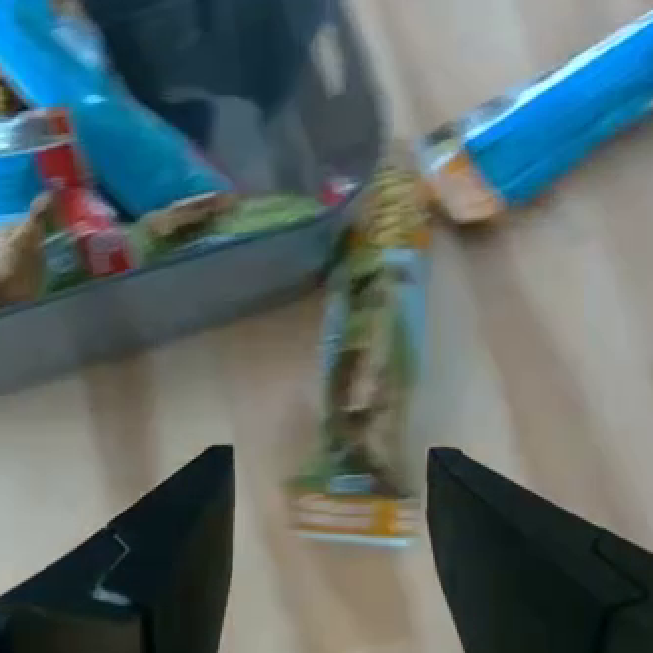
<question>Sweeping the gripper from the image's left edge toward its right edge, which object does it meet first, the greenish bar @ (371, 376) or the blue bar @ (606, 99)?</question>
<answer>the greenish bar</answer>
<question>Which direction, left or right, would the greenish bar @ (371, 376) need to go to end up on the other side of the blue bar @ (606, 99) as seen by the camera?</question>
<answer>right</answer>
